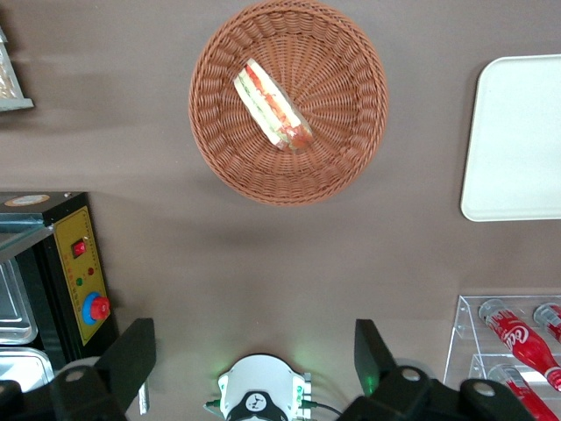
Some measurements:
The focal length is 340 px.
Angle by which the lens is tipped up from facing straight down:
19°
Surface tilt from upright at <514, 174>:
90°
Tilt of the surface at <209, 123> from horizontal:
58°
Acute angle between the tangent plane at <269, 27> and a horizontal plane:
62°
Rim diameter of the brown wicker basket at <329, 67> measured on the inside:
0.274 m
